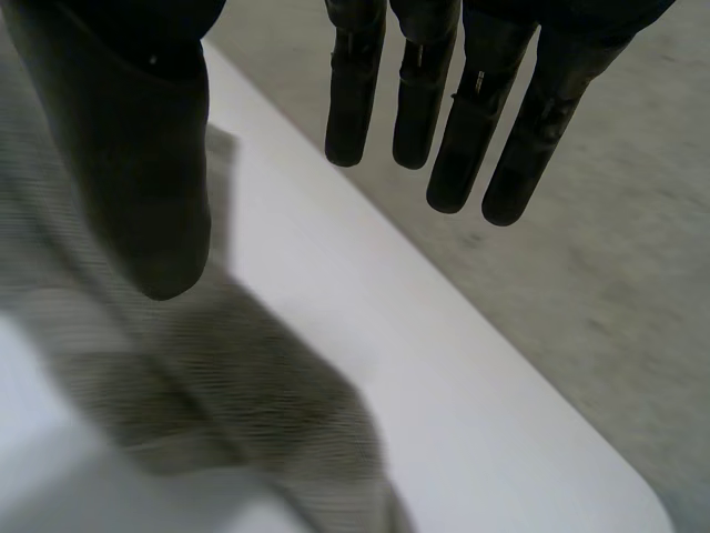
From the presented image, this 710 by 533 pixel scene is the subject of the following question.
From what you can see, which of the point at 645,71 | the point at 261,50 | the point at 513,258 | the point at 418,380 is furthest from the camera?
the point at 261,50

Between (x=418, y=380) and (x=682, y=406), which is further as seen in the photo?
(x=682, y=406)

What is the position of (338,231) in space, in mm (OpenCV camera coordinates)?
(-16, -41, 572)

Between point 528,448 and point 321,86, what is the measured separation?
60.0cm

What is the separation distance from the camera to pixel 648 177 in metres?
0.544

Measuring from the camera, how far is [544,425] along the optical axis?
53.1 cm

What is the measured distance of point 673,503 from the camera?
60.3 centimetres

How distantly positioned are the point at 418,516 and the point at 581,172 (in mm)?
479

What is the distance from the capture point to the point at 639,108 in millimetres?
534

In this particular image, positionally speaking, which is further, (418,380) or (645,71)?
(645,71)

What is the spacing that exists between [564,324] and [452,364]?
228 millimetres

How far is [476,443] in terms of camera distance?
41.0 cm

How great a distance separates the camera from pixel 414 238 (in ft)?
2.285

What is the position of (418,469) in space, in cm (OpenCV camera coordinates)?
(5.2, 15.9, 33.6)

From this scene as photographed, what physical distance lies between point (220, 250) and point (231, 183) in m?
0.121

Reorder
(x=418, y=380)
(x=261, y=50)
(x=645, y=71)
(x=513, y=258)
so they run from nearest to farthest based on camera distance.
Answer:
(x=418, y=380) < (x=645, y=71) < (x=513, y=258) < (x=261, y=50)

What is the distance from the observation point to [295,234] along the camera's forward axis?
1.643 feet

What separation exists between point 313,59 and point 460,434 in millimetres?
606

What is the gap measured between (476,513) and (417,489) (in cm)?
6.1

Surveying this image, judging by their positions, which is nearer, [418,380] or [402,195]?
[418,380]

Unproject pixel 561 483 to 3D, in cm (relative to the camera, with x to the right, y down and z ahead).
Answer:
(22.2, 23.2, 45.5)

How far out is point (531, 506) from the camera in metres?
0.392

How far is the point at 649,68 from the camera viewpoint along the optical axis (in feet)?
1.714
